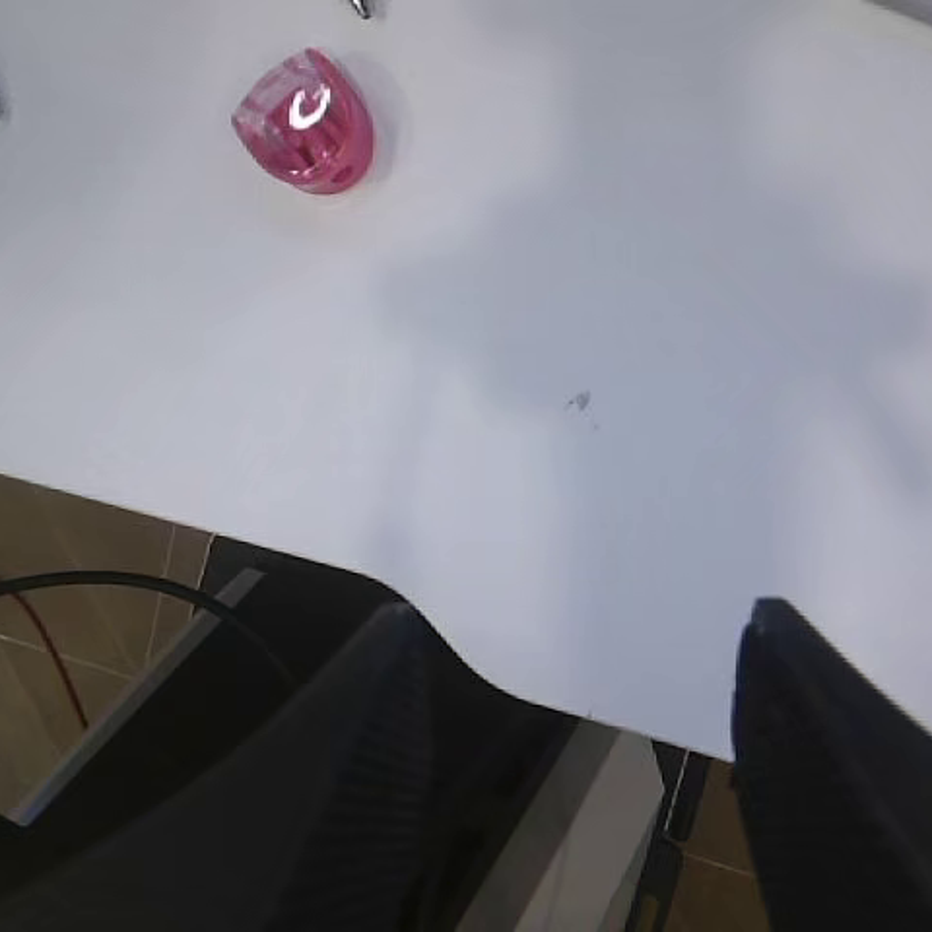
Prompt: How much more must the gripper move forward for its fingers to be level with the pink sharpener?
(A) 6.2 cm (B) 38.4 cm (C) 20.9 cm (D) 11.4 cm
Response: (C) 20.9 cm

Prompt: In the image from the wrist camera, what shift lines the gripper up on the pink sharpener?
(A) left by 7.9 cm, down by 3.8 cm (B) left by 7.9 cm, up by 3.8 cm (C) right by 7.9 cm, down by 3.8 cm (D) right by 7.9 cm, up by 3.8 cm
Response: (B) left by 7.9 cm, up by 3.8 cm

